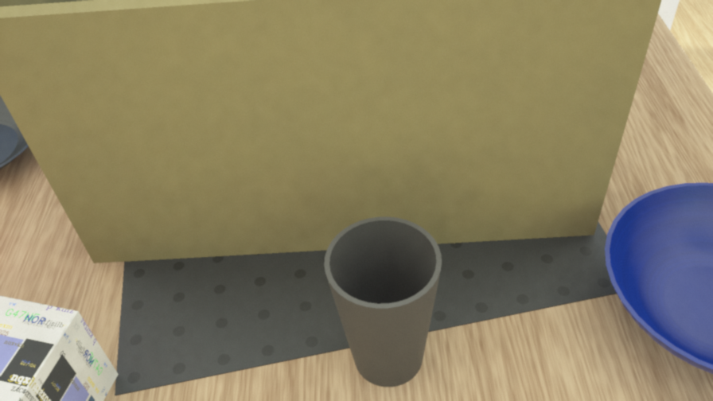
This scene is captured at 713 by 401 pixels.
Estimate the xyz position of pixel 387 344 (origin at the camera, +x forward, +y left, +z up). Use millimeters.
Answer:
(394, -19, -85)

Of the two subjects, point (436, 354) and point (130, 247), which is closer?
point (436, 354)

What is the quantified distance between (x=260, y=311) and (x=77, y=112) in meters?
0.188

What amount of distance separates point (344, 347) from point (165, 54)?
0.229 m

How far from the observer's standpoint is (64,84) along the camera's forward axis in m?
0.412

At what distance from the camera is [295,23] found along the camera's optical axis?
0.384 m

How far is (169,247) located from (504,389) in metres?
0.275

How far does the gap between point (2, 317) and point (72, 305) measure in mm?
103

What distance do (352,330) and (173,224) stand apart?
0.185 meters

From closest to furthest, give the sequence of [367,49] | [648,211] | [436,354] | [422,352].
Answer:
[367,49]
[422,352]
[436,354]
[648,211]

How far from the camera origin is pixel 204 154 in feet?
1.493

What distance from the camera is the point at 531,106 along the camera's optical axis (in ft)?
1.411

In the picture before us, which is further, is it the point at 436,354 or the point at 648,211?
the point at 648,211

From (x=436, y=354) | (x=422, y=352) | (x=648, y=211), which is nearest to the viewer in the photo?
(x=422, y=352)

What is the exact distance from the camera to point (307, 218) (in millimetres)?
503

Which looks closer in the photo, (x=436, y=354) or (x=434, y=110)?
(x=434, y=110)

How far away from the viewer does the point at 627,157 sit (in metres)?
0.583

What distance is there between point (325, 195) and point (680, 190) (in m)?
0.264

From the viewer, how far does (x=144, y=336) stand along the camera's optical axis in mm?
484

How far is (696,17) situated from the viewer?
2.052m

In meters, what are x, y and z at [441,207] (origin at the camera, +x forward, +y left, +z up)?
(0.496, -0.063, -0.005)

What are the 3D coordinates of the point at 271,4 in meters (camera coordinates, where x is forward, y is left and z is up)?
(0.375, 0.048, 0.111)

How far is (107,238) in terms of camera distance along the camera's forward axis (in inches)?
20.27
